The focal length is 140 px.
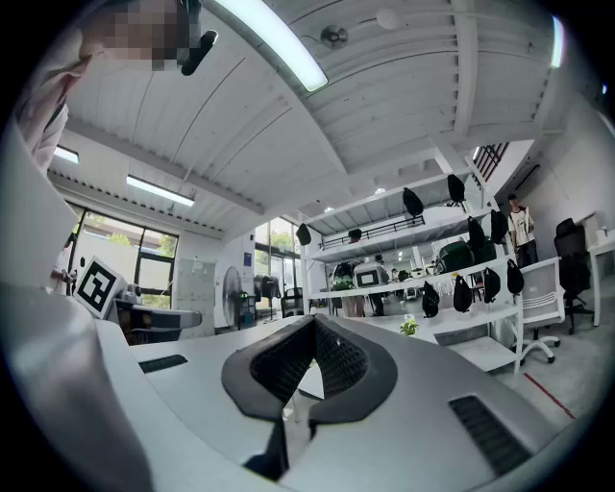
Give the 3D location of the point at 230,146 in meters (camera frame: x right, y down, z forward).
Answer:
(-1.111, -1.322, 1.577)

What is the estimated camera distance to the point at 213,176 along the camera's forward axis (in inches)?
78.71

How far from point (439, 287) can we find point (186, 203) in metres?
6.44

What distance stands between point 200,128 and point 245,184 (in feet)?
3.88

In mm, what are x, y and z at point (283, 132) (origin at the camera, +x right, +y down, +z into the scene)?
(-359, -1408, 1528)

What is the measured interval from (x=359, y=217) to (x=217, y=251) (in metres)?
3.92

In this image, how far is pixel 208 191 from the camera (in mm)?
2044

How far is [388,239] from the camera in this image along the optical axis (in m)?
1.16

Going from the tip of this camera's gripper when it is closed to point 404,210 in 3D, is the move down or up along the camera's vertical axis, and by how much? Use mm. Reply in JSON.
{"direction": "up", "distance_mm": 470}

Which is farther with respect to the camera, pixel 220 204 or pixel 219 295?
pixel 219 295

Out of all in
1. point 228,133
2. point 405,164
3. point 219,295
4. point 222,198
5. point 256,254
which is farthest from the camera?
point 256,254

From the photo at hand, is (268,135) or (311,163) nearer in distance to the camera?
(268,135)

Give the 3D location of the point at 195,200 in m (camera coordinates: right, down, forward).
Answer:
(-2.453, -0.930, 2.484)

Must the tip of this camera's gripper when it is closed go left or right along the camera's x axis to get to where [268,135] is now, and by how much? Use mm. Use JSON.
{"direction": "left", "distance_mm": 554}

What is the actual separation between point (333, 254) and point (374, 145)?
1728 mm

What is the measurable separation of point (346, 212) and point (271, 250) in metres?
4.50

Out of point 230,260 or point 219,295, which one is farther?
point 230,260

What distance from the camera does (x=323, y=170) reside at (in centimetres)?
223.3

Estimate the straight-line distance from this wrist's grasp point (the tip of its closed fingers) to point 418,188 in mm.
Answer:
1580

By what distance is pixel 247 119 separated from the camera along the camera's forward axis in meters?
1.28

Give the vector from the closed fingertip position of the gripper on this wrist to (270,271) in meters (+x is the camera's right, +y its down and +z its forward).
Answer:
(-1.580, 0.956, 5.177)

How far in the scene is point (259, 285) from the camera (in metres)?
4.58

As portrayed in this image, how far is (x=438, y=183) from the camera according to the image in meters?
1.05

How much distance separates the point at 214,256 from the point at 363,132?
4391mm

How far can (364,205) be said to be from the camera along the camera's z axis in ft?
4.71

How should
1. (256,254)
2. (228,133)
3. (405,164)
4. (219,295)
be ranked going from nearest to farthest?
(228,133)
(405,164)
(219,295)
(256,254)

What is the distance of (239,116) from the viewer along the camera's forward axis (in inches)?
48.02
